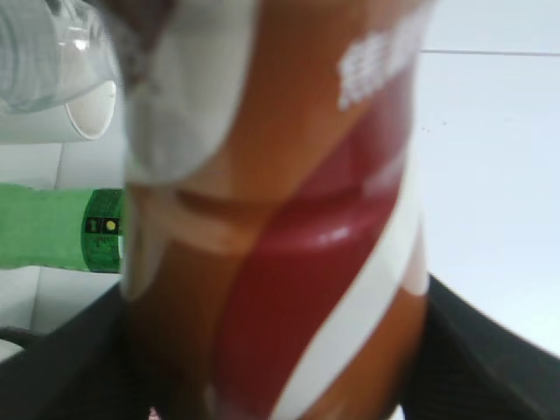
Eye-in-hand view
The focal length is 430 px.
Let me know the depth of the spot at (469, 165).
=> approximately 44.8 cm
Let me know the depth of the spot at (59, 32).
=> approximately 17.6 cm
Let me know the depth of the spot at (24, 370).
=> approximately 6.6 cm
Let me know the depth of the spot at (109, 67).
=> approximately 18.5 cm
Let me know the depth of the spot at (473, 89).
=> approximately 45.2 cm
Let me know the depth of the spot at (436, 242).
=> approximately 44.7 cm
